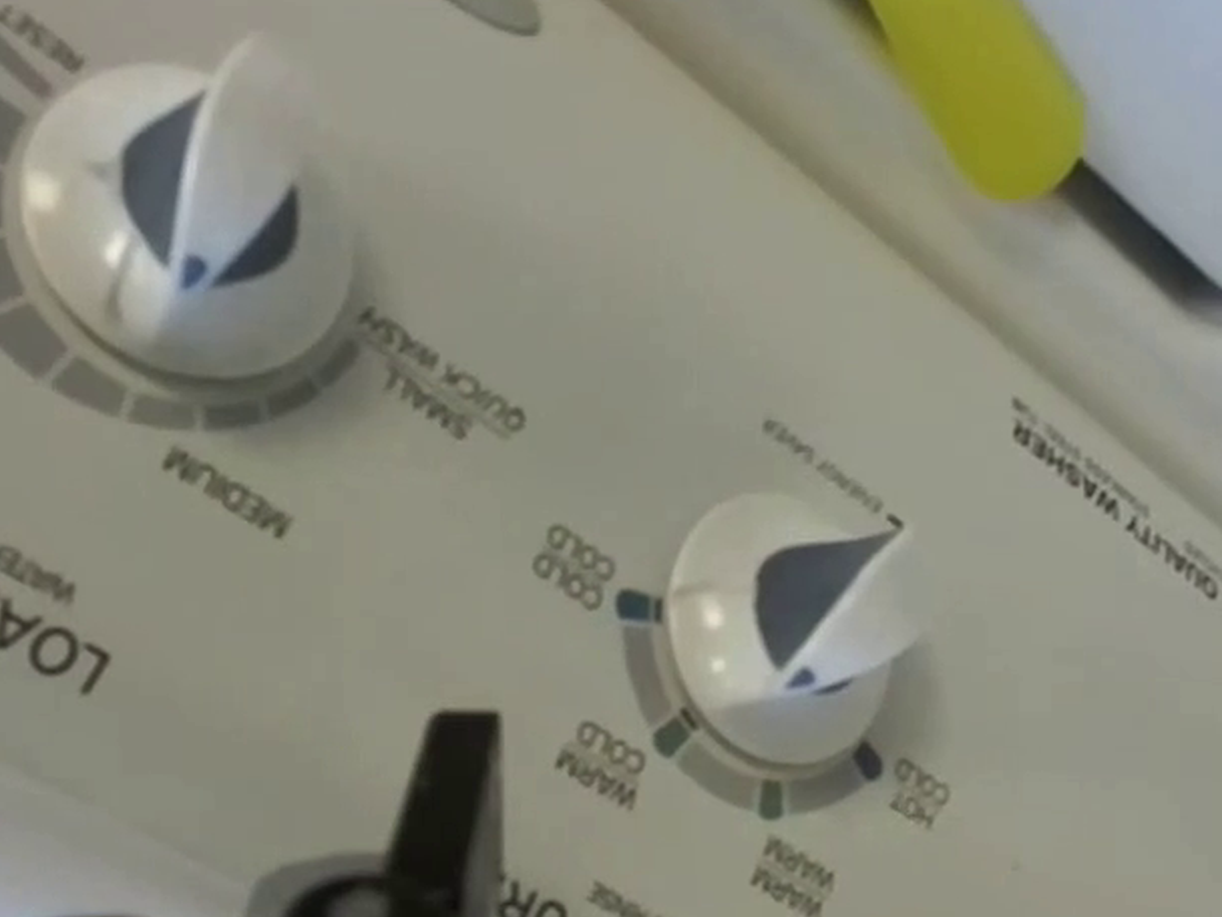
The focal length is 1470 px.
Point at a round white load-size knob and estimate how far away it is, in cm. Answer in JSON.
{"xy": [185, 226], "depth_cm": 15.5}
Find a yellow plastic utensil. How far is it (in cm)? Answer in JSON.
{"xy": [989, 81], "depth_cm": 25.7}
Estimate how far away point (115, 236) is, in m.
0.166
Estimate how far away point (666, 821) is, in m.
0.200
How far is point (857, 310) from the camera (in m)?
0.241
